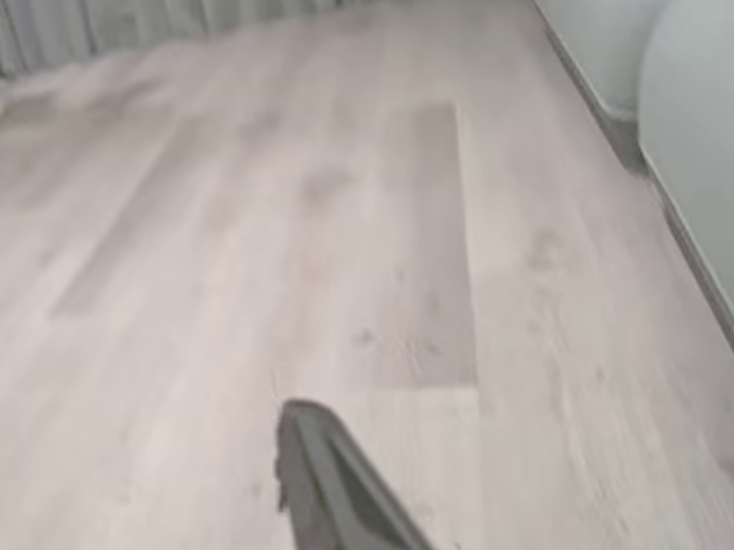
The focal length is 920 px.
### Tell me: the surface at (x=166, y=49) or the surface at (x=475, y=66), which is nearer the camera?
The surface at (x=475, y=66) is in front.

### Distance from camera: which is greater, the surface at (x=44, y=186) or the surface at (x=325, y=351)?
The farther one is the surface at (x=44, y=186).

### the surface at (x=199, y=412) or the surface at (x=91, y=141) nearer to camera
The surface at (x=199, y=412), I think.

